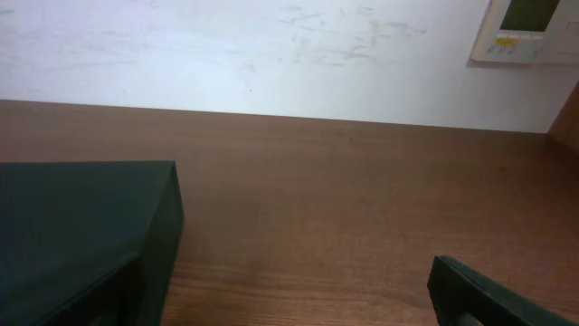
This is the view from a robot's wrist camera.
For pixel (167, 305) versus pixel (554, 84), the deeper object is pixel (554, 84).
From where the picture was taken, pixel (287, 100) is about 24.1 in away.
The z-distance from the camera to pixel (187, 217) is 13.9 in.
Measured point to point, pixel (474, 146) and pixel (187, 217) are 21.0 in apart.
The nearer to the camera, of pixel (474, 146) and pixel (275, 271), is pixel (275, 271).
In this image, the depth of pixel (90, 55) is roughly 22.5 in.
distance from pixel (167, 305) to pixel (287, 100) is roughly 17.7 in
